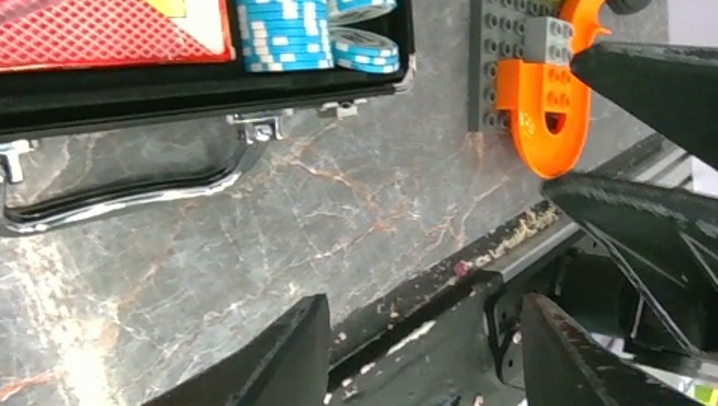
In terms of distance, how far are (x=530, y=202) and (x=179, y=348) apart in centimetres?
29.0

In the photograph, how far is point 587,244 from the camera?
526 millimetres

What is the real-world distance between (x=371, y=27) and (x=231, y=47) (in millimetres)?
89

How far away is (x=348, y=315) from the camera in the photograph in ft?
1.22

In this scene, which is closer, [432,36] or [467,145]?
[432,36]

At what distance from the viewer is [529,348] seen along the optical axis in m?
0.13

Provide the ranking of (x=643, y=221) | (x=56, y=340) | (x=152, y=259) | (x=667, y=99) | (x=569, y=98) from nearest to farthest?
(x=643, y=221)
(x=667, y=99)
(x=56, y=340)
(x=152, y=259)
(x=569, y=98)

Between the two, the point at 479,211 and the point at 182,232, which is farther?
the point at 479,211

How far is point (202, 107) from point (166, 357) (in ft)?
0.38

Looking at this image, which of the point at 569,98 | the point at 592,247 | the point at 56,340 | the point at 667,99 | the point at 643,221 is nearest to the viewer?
the point at 643,221

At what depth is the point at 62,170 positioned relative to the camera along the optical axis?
0.26 meters

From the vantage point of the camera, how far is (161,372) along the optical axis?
0.30 m

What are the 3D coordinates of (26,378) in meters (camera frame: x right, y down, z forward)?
(-0.126, 0.067, 0.260)

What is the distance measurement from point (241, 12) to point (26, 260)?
12.7 centimetres

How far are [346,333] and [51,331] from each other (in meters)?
0.16

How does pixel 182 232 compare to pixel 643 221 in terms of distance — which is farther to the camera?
pixel 182 232

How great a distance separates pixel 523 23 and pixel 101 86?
297mm

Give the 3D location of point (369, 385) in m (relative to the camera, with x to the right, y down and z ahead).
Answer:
(0.007, 0.108, 0.384)

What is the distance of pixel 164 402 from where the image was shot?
0.293ft

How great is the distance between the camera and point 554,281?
0.50 m

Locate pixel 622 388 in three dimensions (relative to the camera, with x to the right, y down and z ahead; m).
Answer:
(0.036, 0.026, 0.086)

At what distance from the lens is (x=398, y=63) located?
1.052ft

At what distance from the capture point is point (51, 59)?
23.2cm
